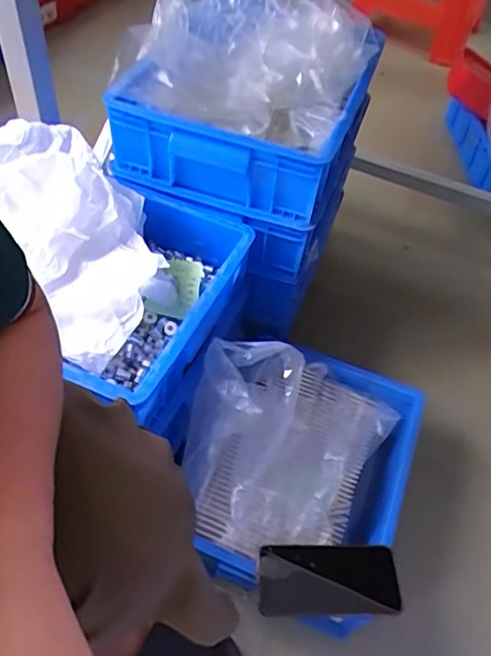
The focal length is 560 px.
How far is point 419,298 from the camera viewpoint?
3.911 feet

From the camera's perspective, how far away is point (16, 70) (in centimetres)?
68.0

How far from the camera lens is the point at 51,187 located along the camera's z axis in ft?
2.038

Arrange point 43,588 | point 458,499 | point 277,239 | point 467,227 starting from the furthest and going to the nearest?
1. point 467,227
2. point 458,499
3. point 277,239
4. point 43,588

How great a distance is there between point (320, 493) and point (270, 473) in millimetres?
68

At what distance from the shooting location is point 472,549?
829 mm

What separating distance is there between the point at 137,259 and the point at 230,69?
0.314m

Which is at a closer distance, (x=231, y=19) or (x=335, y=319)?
(x=231, y=19)

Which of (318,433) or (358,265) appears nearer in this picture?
(318,433)

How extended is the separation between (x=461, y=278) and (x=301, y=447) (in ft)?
2.156

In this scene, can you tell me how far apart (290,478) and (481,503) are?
0.357m

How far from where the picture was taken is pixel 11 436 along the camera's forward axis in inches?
11.95

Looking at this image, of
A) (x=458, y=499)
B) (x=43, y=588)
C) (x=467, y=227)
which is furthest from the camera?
(x=467, y=227)

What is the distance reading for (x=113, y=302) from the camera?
61.6 centimetres

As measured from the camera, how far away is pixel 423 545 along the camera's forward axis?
0.853 metres

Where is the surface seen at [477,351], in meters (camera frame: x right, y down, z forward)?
(0.482, 0.049, 1.163)

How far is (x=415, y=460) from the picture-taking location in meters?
0.942

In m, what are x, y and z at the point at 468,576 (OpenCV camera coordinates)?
(0.322, 0.359, 0.810)

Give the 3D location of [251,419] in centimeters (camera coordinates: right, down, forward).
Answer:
(0.7, 10.6, 65.2)

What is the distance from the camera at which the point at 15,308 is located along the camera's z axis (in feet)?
1.179

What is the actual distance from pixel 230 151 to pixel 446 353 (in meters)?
0.709

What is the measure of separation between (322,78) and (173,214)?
0.872ft

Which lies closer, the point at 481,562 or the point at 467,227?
the point at 481,562
